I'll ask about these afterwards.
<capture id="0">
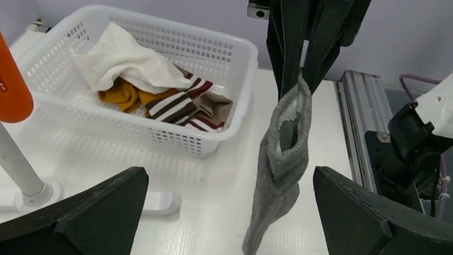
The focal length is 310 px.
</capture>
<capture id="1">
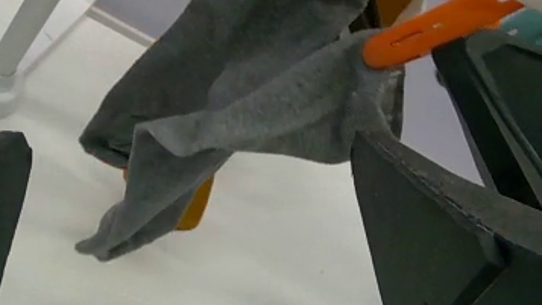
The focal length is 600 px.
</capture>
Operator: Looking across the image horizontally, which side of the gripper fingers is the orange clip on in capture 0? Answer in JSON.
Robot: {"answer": "left"}
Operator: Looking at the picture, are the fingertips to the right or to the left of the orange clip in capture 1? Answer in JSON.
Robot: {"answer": "left"}
